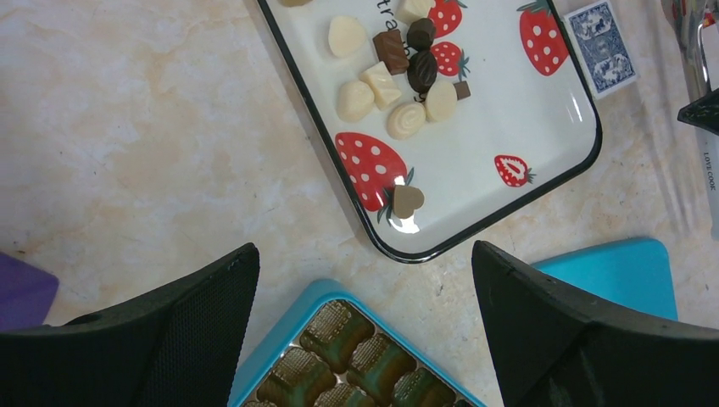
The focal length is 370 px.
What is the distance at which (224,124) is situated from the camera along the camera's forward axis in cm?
28.7

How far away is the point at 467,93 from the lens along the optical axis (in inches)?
13.26

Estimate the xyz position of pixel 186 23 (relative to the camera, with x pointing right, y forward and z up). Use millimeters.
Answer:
(-139, 282, 140)

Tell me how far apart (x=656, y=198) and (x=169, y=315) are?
489mm

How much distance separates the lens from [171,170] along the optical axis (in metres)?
0.276

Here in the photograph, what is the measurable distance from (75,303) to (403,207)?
0.825 feet

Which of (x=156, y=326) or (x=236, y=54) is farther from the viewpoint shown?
(x=236, y=54)

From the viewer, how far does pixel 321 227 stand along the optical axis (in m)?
0.304

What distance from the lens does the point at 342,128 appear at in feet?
1.005

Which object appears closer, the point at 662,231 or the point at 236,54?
the point at 236,54

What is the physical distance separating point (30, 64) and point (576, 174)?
0.456 meters

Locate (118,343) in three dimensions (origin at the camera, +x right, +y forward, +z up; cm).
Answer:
(-4.4, 6.5, -2.5)

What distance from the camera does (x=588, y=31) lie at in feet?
1.185

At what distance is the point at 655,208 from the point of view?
0.401 m

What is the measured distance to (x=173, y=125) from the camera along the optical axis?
0.277 meters

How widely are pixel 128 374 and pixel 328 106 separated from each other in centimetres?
26.2

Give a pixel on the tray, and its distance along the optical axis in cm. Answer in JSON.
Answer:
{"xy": [509, 128], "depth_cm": 35.2}

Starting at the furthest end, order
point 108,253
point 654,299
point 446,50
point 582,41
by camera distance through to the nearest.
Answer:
point 654,299 > point 582,41 > point 446,50 > point 108,253
